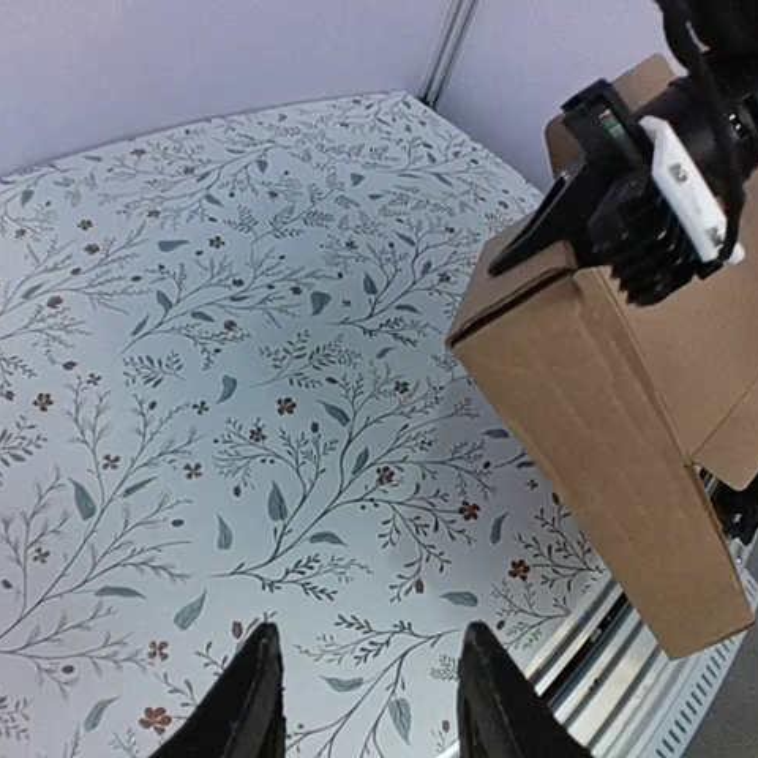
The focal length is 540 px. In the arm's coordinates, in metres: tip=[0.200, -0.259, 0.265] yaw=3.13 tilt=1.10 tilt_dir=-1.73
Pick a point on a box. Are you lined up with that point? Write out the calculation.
Box: at (629, 428)
Going straight down, the gripper lands at: (256, 695)
Gap right in the picture ≈ 0.130 m
Gap up in the picture ≈ 0.097 m
Picture right, in the arm's axes = (cos(yaw), sin(yaw)) = (cos(3.13), sin(3.13)) = (-1.000, 0.012)
Picture up, in the arm's axes = (-sin(yaw), cos(yaw)) = (-0.012, -1.000)
Move = gap right · picture right + gap up · picture up = 0.130 · (-1.000, 0.012) + 0.097 · (-0.012, -1.000) = (-0.131, -0.095) m
Target = tip + move = (0.200, -0.259) + (-0.131, -0.095) = (0.069, -0.354) m
Distance to move = √((-0.131)² + (-0.095)²) = 0.162 m
Lined up (within 0.02 m)? 0.162 ≥ 0.02, so no
